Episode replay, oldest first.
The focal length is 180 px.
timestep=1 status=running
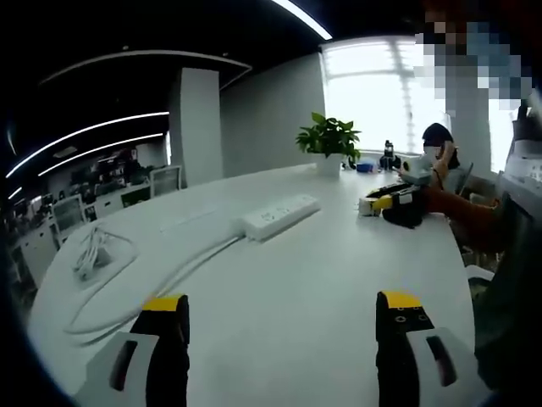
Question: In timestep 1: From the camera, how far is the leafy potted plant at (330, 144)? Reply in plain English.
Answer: The estimated depth of the leafy potted plant at (330, 144) from the camera is 85.8cm.

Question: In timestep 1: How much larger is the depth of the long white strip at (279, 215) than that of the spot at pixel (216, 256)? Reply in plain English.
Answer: Along the depth axis, the long white strip at (279, 215) lies beyond the spot at pixel (216, 256) by 8.2cm.

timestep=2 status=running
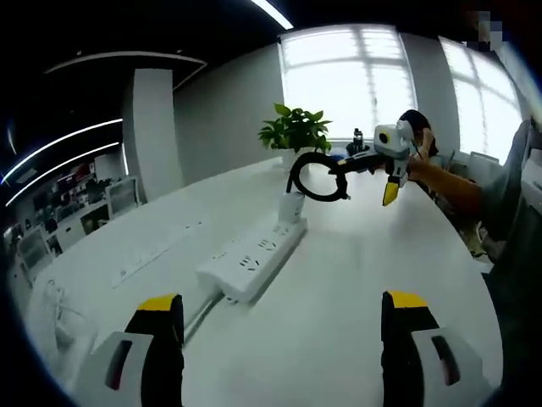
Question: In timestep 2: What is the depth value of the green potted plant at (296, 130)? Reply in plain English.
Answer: The green potted plant at (296, 130) sits 76.3cm from the camera.

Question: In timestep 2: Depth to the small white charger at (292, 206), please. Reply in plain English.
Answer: The camera depth at the small white charger at (292, 206) is 29.9cm.

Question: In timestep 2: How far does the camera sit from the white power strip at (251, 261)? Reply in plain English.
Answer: The z-distance from the camera to the white power strip at (251, 261) is 22.1cm.

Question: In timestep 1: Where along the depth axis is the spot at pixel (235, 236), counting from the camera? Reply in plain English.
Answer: The camera depth at the spot at pixel (235, 236) is 31.0cm.

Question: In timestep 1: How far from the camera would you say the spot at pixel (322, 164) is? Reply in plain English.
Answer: The spot at pixel (322, 164) appears at a camera distance of 94.6cm.

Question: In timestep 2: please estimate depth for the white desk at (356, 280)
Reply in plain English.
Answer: The range from the camera to the white desk at (356, 280) is 20.2cm.

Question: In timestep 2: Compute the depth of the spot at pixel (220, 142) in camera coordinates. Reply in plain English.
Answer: The distance from the camera to the spot at pixel (220, 142) is 264.3cm.

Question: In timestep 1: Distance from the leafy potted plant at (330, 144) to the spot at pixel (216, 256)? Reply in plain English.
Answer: A straight line from the spot at pixel (216, 256) to the leafy potted plant at (330, 144) would be 82.2cm long.

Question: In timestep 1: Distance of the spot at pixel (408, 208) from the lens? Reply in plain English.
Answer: The z-distance from the camera to the spot at pixel (408, 208) is 33.1cm.

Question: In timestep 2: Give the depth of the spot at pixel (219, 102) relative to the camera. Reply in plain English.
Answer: The camera depth at the spot at pixel (219, 102) is 237.7cm.

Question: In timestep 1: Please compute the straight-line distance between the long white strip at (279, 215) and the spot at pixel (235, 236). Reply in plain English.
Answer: From the long white strip at (279, 215) to the spot at pixel (235, 236) it is 9.0cm.

